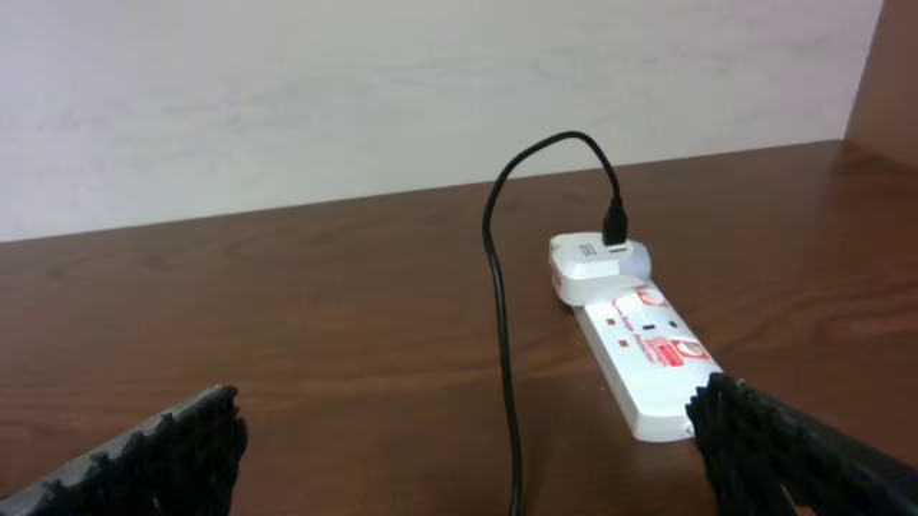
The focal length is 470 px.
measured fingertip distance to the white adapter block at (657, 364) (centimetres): 23
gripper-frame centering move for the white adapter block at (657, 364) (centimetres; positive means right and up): 12, -11
